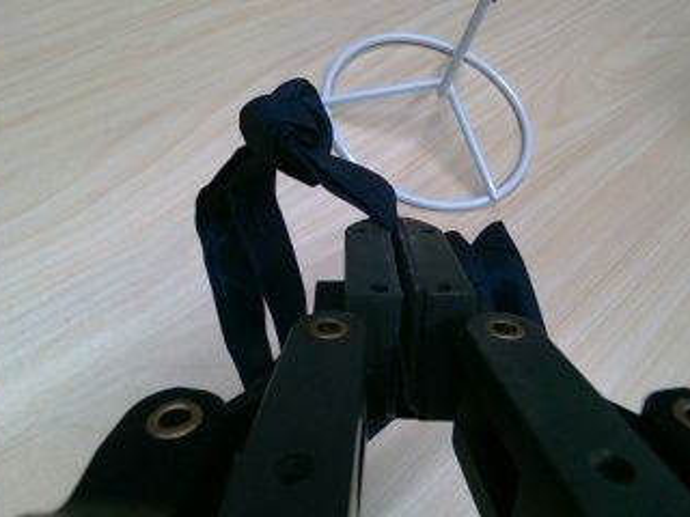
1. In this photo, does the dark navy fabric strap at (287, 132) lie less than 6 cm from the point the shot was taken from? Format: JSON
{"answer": false}
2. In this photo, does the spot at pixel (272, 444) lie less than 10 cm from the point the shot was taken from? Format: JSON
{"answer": true}
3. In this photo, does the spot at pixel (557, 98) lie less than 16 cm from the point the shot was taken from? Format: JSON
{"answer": false}
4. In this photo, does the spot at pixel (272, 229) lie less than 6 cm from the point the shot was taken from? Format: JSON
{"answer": false}
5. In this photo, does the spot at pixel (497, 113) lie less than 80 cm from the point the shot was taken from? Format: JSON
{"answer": true}
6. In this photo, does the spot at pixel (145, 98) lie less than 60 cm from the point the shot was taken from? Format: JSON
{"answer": true}
